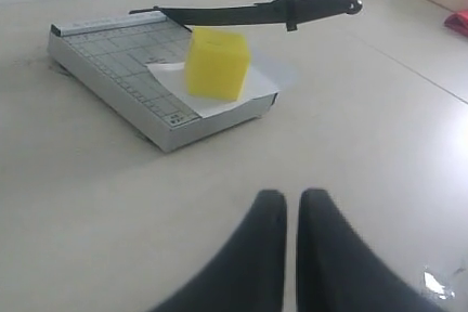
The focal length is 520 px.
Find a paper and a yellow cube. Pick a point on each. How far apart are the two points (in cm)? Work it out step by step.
Paper: pixel (259, 86), depth ≈ 67.5 cm
Yellow cube: pixel (218, 60), depth ≈ 59.3 cm
Gap across the image ≈ 4.9 cm
Depth gap = 67.5 - 59.3 = 8.2 cm
Straight-line distance = sqrt(gap across the image^2 + depth gap^2) = sqrt(4.9^2 + 8.2^2) = 9.6 cm
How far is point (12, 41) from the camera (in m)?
0.654
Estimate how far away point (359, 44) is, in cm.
100.9
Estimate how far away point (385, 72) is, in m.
0.939
